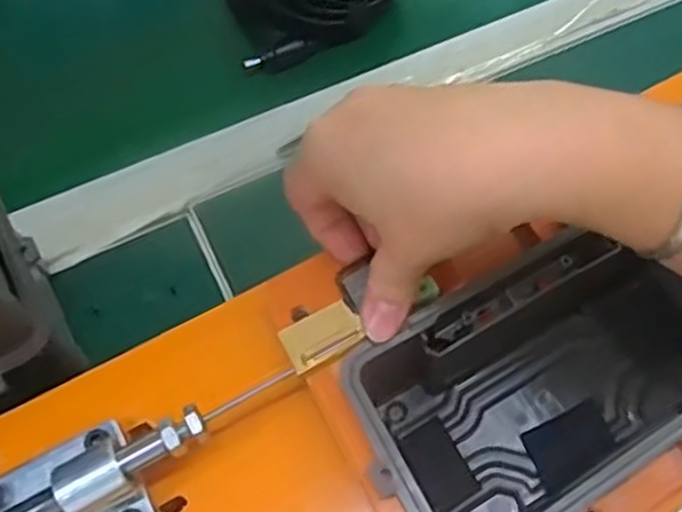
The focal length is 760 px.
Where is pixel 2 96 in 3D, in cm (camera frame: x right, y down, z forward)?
(-65.0, -32.5, 164.2)

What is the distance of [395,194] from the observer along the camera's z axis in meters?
0.257

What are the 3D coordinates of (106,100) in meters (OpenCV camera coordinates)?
(-0.490, -0.347, 1.760)

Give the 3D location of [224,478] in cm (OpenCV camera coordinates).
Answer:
(-4.3, 9.0, 33.5)

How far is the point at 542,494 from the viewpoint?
35.9 centimetres

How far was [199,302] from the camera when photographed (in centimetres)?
45.0

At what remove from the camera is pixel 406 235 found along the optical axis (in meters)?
0.265

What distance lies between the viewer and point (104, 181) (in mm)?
511

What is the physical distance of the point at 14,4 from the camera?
161.9 centimetres

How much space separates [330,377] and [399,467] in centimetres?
4.7

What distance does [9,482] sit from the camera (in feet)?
1.081

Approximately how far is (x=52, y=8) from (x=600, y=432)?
1585mm

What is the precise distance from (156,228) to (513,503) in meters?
0.252

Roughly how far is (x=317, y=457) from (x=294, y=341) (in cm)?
5.2

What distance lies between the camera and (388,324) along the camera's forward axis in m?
0.313

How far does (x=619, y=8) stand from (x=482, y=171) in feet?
1.084

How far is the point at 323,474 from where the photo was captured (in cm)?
32.9
